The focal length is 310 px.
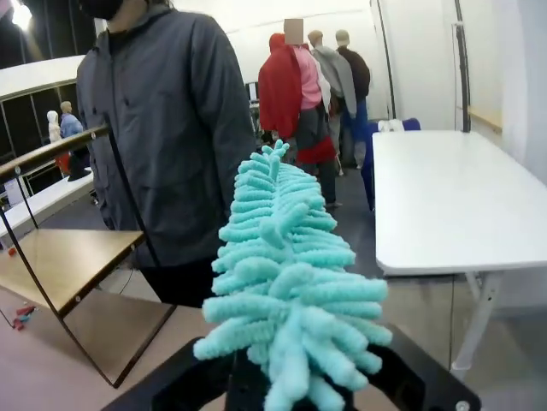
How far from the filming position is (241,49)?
453.1 cm

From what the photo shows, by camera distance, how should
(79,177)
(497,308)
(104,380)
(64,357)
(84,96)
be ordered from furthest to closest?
(79,177)
(497,308)
(84,96)
(64,357)
(104,380)

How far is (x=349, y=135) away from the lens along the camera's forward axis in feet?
10.024

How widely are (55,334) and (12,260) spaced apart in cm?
17.4

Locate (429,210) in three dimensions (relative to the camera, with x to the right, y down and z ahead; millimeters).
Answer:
(383, -8, 689)

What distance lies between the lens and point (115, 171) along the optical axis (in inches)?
24.47

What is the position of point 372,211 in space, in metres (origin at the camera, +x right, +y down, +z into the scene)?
(0.774, -0.011, 2.331)

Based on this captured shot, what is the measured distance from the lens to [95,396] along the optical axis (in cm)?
35.2

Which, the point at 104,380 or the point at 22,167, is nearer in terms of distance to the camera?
the point at 22,167

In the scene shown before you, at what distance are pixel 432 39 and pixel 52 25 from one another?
6.755 meters

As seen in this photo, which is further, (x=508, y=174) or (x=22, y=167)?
(x=508, y=174)

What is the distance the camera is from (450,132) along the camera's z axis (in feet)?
4.312

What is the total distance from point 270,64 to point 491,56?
2.123 meters

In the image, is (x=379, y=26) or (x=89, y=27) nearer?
(x=379, y=26)

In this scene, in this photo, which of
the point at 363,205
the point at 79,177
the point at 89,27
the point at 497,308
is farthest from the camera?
the point at 89,27

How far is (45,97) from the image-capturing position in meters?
4.901

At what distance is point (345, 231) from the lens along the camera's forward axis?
6.928 ft

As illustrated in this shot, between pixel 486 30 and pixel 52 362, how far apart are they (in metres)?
3.544

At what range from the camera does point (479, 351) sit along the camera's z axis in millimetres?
1055

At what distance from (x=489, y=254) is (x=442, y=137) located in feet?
3.060

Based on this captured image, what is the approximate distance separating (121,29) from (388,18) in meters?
3.194

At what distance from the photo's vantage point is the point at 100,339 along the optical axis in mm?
468

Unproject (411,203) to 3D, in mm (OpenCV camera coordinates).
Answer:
(355, -25, 738)
